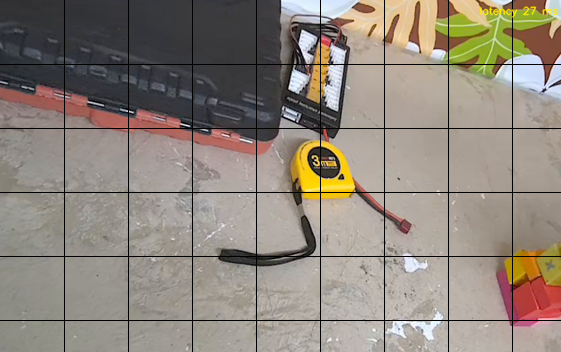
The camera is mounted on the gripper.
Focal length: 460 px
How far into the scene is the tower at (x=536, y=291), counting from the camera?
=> about 41.4 cm
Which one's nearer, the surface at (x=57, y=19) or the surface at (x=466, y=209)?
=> the surface at (x=57, y=19)
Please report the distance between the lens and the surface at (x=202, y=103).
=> about 42.1 cm
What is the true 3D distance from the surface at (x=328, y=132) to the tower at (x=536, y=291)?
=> about 27.3 cm
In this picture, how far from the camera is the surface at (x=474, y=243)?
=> about 49.4 cm
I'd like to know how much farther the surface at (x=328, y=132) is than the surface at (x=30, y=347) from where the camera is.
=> about 18.6 cm
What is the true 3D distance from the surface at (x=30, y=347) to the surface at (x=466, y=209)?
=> about 43.6 cm
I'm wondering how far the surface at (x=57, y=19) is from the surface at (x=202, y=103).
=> about 11.3 cm
